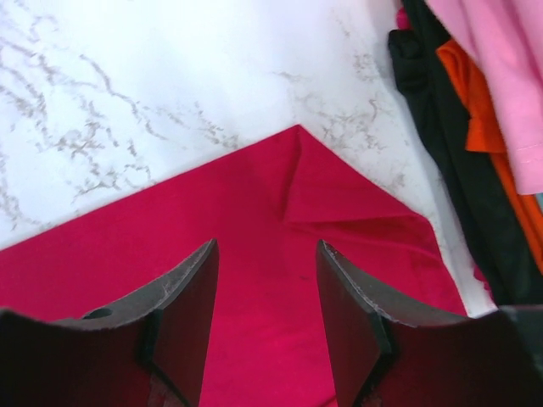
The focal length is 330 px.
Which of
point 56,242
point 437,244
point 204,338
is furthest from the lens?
point 437,244

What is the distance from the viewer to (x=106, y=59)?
0.20 m

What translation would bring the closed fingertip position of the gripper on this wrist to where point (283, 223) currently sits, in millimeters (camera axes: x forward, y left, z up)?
(55, -10, 9)

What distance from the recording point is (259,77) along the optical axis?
0.21m

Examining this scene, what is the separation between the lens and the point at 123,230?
19.4 centimetres

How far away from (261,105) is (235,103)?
0.02 m

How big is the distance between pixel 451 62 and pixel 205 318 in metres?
0.18

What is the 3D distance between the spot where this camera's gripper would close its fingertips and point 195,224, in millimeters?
66

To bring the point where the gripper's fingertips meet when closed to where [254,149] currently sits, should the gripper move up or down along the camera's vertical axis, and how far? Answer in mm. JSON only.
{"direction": "up", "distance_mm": 54}

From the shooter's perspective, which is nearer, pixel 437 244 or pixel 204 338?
pixel 204 338

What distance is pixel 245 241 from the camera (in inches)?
7.94

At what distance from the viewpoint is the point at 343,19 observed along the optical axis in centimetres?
21.4

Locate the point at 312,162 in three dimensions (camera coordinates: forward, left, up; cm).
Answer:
(20.6, -2.6, 2.6)

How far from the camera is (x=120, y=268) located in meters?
0.19

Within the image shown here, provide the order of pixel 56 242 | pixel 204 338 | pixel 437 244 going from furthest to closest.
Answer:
1. pixel 437 244
2. pixel 56 242
3. pixel 204 338

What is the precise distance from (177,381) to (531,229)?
19.6cm

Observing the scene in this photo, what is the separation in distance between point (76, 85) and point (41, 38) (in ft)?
0.11

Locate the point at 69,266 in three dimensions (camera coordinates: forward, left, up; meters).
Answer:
(0.191, 0.116, -0.036)

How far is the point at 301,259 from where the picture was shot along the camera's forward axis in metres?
0.20

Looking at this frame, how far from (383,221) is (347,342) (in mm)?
128

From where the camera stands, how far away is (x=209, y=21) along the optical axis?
0.20 meters

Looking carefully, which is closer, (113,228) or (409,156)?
(113,228)

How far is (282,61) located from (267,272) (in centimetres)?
13.2

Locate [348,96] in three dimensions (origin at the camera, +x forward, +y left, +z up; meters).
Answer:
(0.213, -0.050, 0.069)

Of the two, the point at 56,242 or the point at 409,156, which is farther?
the point at 409,156

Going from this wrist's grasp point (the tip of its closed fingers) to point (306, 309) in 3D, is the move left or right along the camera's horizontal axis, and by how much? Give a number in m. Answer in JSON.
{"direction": "right", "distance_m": 0.025}

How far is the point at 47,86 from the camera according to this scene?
0.634ft
